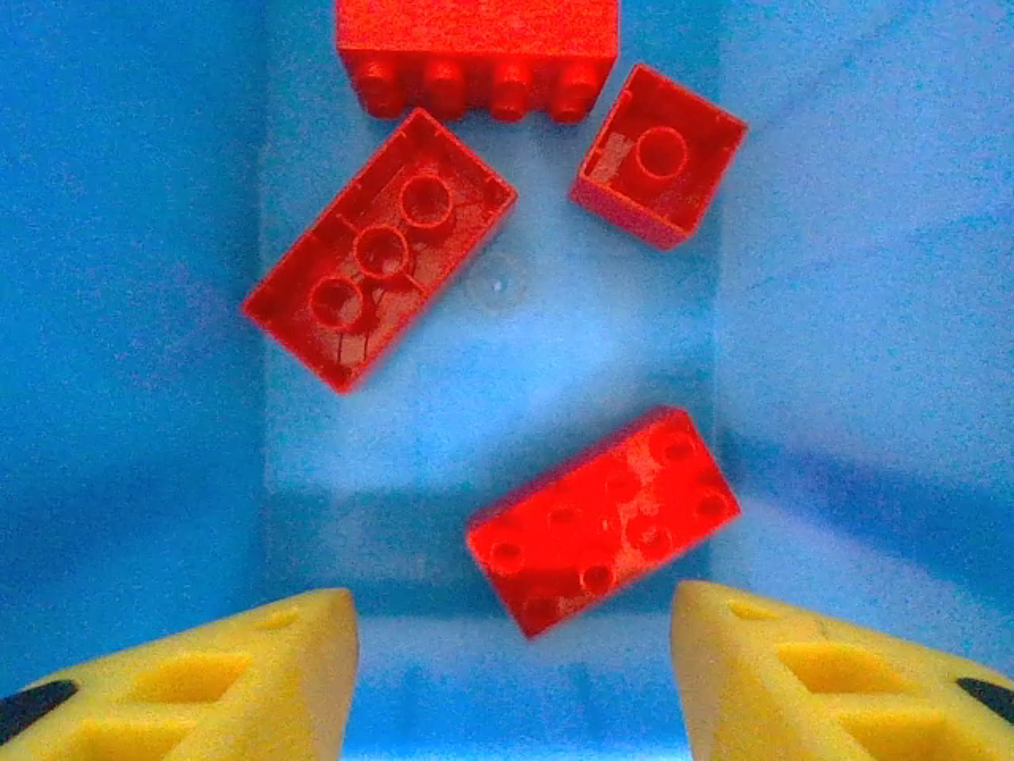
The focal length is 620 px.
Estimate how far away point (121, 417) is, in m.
0.10
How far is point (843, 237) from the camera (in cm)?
12.2
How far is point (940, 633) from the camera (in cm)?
9.8
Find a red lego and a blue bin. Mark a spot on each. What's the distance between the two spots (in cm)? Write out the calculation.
Red lego: at (423, 205), depth ≈ 15.9 cm
Blue bin: at (187, 479), depth ≈ 12.7 cm
Offset across the image ≈ 7.9 cm
Depth offset = 15.9 − 12.7 = 3.2 cm
Straight-line distance = √(offset across the image² + depth offset²) = √(7.9² + 3.2²) = 8.5 cm
